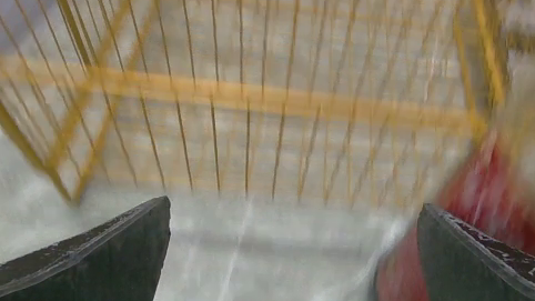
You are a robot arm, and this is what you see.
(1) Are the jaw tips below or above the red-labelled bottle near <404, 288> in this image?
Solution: above
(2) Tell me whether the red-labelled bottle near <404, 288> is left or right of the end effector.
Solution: right
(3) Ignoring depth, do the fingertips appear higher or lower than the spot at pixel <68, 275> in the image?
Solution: higher
